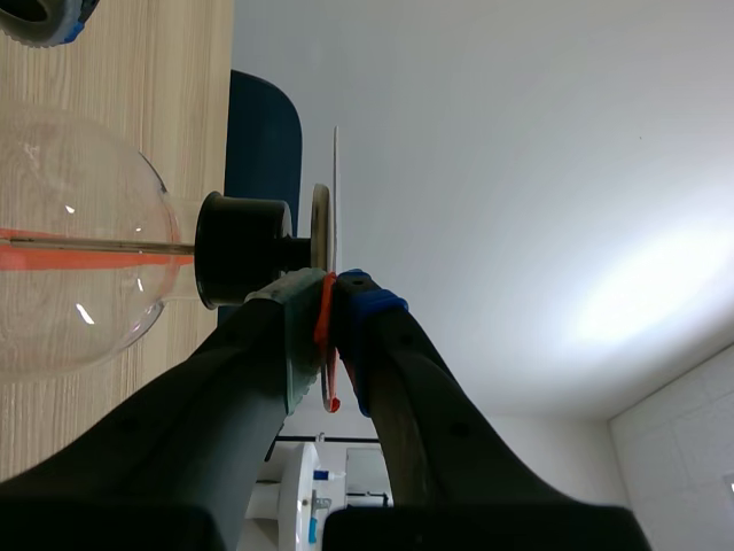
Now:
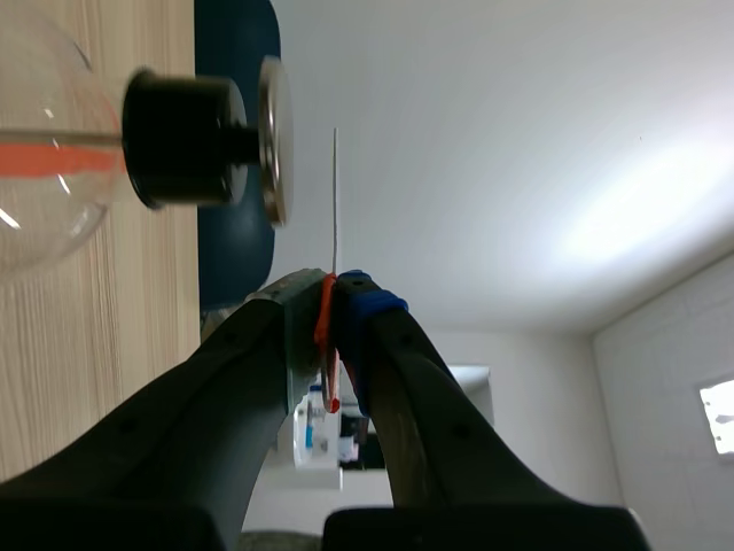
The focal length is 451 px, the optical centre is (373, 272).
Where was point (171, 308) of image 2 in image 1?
hidden
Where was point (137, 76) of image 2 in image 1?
[208, 198]
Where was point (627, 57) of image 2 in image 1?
[623, 151]
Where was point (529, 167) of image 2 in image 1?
[535, 250]
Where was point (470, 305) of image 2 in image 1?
[481, 388]
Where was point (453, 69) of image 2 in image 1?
[460, 161]
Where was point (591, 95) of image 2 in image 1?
[591, 185]
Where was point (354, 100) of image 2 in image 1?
[367, 188]
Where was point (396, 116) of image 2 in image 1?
[406, 203]
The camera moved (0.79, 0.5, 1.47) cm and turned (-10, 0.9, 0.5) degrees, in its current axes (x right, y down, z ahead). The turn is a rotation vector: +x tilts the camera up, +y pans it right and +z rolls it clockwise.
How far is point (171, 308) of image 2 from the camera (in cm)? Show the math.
In image 1: hidden, so can't triangulate
Estimated depth ~ 44.6 cm
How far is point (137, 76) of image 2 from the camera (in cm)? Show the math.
In image 1: (208, 198)
Lens distortion: small
With the camera's turn undone = (208, 198) rotated by (10, -0.9, -0.5) degrees = (191, 115)
Parallax in x = 191 - 137 = 54 px
Pixels from centre = 191 - 373 = -182 px
Depth = (focal length * move right - pixels from centre * move ahead) / parallax = (451 * 0.79 - (-182) * 1.47) / 54 = (356.29 - (-267.54)) / 54 = 623.83 / 54 = 11.6 cm
